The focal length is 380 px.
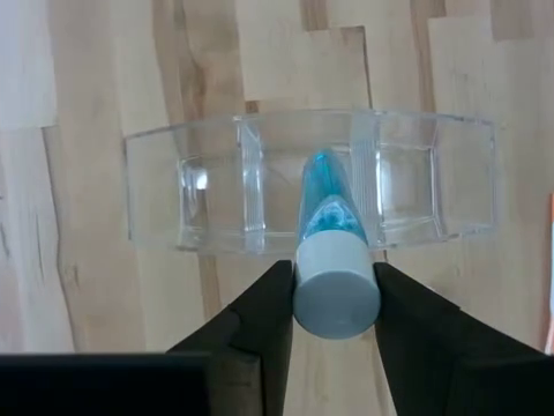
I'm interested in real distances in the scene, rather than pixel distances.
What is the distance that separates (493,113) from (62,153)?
0.302m

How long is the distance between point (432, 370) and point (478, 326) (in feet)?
0.038

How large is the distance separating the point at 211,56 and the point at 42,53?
120 mm

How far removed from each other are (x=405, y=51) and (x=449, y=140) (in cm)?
6.8

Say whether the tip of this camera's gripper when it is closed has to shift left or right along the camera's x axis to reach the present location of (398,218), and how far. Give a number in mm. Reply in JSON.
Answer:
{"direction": "right", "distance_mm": 69}

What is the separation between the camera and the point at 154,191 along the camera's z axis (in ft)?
0.875

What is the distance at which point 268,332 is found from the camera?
6.7 centimetres

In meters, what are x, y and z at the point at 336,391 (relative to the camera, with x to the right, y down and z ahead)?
(0.042, 0.130, 0.261)

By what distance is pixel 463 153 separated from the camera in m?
0.252

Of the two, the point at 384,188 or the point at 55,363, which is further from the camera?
the point at 384,188

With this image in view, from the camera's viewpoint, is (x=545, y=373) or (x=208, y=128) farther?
(x=208, y=128)

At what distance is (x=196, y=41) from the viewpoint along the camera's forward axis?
0.263 m

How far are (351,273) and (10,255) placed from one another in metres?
0.278

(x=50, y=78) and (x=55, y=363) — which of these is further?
(x=50, y=78)

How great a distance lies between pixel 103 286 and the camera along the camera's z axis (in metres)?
0.270

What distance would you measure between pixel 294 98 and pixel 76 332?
0.226 meters

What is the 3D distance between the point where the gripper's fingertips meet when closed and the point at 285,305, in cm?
2.9

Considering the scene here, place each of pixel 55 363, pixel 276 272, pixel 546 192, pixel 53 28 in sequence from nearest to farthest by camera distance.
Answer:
pixel 55 363
pixel 276 272
pixel 546 192
pixel 53 28

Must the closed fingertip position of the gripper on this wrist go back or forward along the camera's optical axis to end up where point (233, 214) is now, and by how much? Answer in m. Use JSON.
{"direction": "forward", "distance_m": 0.155}

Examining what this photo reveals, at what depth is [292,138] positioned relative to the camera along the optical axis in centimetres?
25.8

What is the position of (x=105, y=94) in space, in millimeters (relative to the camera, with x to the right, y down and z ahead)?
(-119, -80, 268)

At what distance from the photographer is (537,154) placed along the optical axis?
9.78 inches

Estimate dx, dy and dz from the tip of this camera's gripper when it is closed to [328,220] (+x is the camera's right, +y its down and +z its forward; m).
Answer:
(-0.001, -0.016, 0.004)

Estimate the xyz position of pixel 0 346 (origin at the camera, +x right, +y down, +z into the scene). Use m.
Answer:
(-0.198, 0.099, 0.276)

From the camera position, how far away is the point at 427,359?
0.067m

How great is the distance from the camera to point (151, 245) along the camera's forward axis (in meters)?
0.268

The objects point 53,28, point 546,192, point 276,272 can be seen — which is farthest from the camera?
point 53,28
